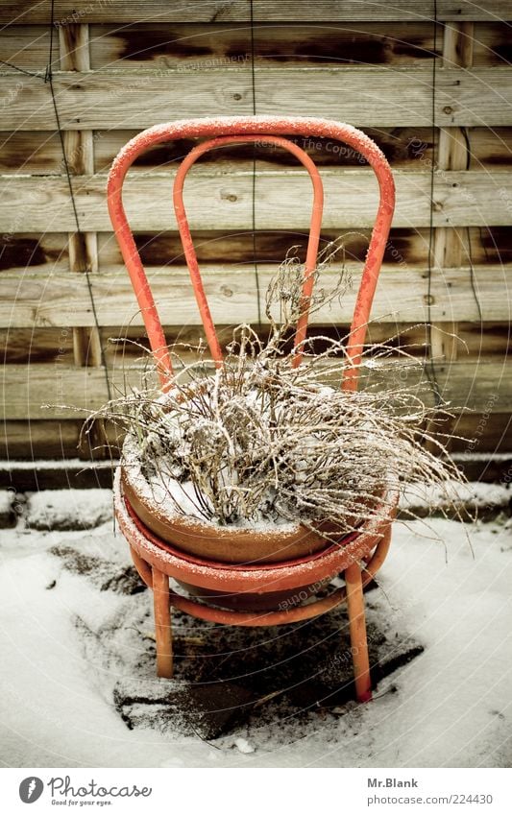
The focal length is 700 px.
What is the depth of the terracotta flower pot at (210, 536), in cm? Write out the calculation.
Edge pixels: (120, 482), (325, 547)
True size ≈ 37.8 cm
Apparent size = √((325 − 120)² + (547 − 482)²) = 215 px
Depth = focal length × true size ÷ apparent size = 700 × 37.8 ÷ 215 = 123.1 cm
